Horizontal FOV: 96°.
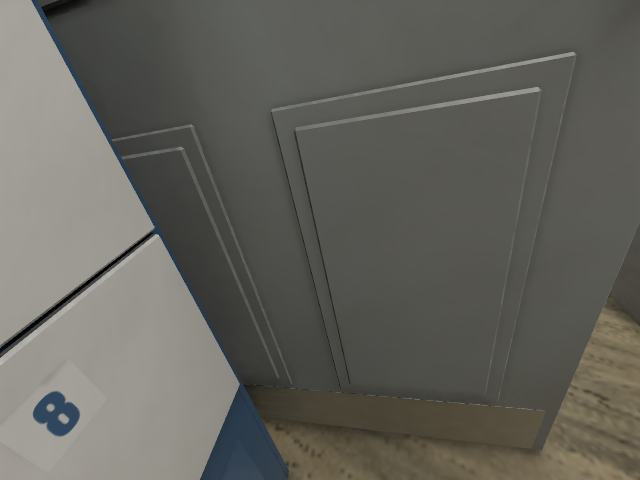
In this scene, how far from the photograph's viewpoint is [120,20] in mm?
353

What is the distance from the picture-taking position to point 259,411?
32.60 inches

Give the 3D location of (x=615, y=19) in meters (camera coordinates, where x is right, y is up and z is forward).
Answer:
(0.279, 0.208, 0.269)

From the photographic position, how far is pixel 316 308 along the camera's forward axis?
21.89 inches

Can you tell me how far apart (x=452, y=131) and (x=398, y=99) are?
74 mm

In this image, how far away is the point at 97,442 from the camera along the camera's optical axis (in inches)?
10.41

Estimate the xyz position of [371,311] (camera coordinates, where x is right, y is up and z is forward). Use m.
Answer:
(0.094, -0.130, 0.519)

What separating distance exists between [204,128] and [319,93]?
174mm

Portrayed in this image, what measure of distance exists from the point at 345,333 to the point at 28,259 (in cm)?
47.2

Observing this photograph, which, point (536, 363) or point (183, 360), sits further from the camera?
point (536, 363)

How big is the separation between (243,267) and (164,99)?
0.289m

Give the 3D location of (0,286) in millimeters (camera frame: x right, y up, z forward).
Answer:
(-231, -34, 207)

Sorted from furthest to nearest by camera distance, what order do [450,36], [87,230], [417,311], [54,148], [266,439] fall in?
[266,439], [417,311], [450,36], [87,230], [54,148]

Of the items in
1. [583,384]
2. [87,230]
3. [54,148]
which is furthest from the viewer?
[583,384]

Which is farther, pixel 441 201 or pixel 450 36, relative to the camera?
pixel 441 201

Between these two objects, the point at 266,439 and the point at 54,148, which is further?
the point at 266,439

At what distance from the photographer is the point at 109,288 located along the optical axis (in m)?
0.286

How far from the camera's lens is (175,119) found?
16.05 inches

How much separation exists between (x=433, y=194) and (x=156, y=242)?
0.359 m

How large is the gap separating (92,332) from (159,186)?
10.51 inches

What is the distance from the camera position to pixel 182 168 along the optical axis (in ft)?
1.436

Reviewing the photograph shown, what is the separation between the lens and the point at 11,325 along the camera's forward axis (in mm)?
211

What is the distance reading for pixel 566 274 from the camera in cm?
41.6
